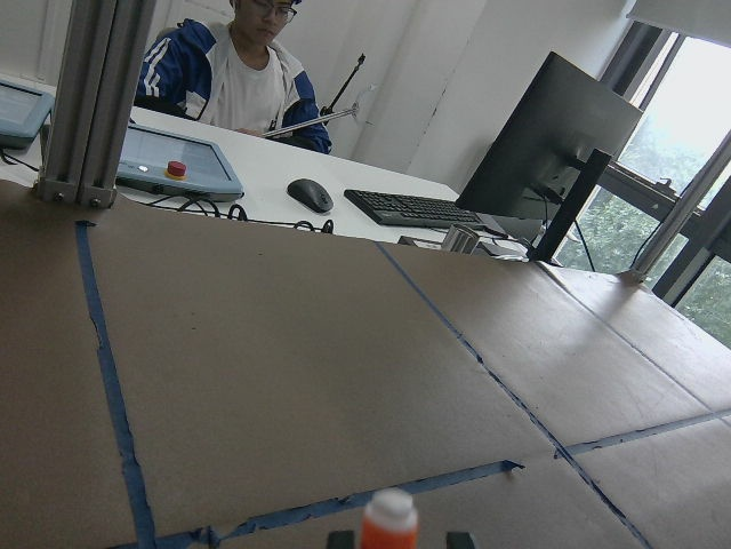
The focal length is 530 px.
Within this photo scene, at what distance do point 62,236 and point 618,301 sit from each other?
0.987 metres

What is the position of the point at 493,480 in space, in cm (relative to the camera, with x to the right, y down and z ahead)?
(10.8, 17.2, 44.8)

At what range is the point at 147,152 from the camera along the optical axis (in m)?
0.916

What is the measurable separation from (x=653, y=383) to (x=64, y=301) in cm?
76.3

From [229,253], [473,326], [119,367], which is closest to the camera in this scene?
[119,367]

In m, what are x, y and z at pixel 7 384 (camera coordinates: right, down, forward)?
(-0.226, 0.068, 0.334)

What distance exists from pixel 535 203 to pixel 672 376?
48.7cm

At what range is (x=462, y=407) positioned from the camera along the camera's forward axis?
1.712 ft

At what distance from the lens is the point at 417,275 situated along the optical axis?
0.760m

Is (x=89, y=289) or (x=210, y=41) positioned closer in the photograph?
(x=89, y=289)

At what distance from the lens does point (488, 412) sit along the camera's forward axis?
53.5 cm

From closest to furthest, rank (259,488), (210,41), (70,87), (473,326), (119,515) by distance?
(119,515), (259,488), (70,87), (473,326), (210,41)

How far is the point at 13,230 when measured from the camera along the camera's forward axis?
1.534 ft

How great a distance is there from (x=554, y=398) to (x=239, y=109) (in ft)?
4.357

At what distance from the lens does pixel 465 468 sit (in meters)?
0.447

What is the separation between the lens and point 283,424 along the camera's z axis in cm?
40.4

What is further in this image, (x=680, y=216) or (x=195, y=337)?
(x=680, y=216)

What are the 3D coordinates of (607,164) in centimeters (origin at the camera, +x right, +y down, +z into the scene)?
(49.5, -23.3, 109.1)

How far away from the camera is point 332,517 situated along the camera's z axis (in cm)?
35.0

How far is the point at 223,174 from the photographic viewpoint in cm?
97.3

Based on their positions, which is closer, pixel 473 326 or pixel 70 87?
pixel 70 87

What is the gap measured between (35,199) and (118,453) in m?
0.314

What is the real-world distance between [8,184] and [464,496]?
510mm
